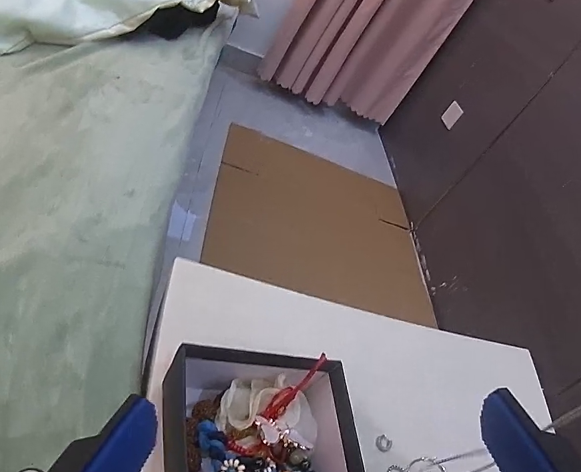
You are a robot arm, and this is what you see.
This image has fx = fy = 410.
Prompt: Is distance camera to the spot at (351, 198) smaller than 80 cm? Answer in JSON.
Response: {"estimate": false}

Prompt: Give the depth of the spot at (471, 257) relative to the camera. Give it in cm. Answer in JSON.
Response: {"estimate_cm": 109.1}

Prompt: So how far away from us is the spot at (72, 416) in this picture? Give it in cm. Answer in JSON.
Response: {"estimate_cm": 21.0}

